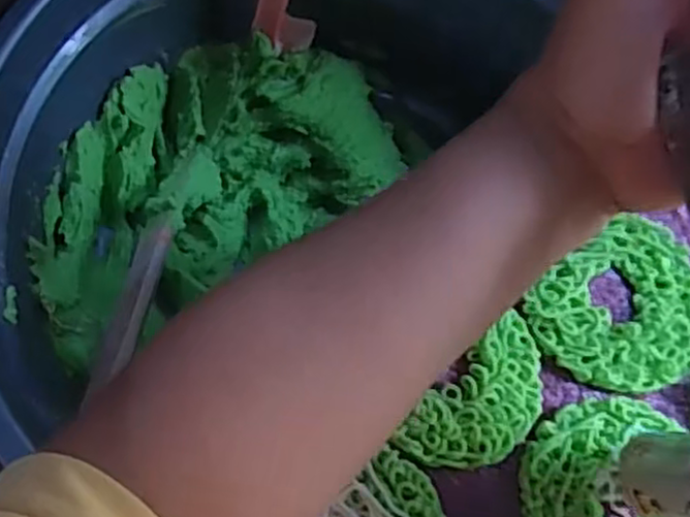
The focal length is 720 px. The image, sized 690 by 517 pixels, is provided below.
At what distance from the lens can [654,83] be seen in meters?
0.235

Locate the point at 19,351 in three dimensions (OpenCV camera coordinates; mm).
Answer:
(-170, 48, 353)

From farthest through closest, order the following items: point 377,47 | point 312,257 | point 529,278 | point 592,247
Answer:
point 377,47 → point 592,247 → point 529,278 → point 312,257

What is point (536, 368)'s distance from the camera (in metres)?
0.329

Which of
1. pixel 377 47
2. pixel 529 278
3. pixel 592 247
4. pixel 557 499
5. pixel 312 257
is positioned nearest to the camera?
pixel 312 257

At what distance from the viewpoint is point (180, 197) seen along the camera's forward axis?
0.463m

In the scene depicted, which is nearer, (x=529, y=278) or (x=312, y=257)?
(x=312, y=257)

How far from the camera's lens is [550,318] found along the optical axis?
1.104 feet

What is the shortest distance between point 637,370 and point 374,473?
12.1 centimetres

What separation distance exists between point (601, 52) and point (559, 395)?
15.8 centimetres

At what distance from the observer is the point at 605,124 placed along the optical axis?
0.784ft

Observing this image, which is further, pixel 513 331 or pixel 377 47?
pixel 377 47

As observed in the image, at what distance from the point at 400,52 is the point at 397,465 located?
12.54 inches

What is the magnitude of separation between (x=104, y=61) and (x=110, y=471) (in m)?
0.325

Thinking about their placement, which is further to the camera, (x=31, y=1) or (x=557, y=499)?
(x=31, y=1)

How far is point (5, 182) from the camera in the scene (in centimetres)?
37.2

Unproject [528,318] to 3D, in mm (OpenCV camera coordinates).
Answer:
(76, 26, 337)

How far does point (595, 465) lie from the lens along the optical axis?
1.051ft

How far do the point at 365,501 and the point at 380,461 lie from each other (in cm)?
1.7

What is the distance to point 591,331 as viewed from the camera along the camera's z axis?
0.338 metres

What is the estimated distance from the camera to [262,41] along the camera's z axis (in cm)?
48.1

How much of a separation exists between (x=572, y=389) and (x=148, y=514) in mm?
209

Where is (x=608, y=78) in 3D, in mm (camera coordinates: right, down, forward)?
(75, -54, 234)
